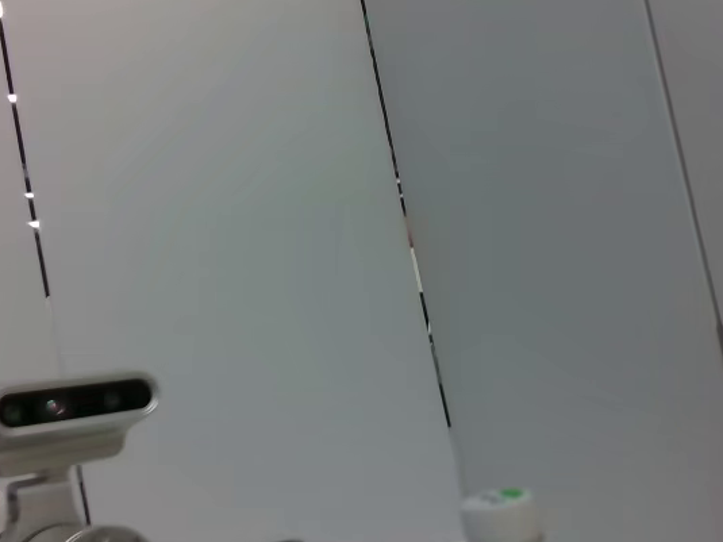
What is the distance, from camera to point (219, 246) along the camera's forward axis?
89.7 centimetres

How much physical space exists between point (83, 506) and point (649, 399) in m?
0.550

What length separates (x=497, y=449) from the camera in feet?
2.882

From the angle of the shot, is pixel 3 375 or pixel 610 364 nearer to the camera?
pixel 610 364

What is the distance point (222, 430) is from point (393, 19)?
1.624 ft

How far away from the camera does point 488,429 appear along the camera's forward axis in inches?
34.96

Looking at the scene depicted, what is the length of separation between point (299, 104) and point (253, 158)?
8.7 cm

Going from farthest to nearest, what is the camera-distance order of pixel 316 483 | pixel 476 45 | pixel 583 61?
1. pixel 316 483
2. pixel 476 45
3. pixel 583 61

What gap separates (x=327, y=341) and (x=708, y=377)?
42.6 cm

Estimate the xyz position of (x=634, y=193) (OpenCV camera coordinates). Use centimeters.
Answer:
(21.9, -6.2, 65.6)

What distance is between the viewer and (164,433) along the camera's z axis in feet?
2.804

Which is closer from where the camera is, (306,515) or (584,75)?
(584,75)

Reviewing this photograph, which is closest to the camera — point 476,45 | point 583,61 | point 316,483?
point 583,61

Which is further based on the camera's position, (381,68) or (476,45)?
(381,68)

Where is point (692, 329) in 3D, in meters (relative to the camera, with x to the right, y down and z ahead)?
(0.253, 0.045, 0.627)

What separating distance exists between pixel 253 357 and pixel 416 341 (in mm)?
194

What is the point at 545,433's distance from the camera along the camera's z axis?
2.639 ft

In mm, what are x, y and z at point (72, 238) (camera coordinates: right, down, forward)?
(-297, -33, 850)

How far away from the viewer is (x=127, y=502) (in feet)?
2.741

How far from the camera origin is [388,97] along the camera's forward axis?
966mm

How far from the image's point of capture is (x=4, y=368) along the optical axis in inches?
32.05

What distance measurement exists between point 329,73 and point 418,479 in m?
0.482

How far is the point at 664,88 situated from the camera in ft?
2.019
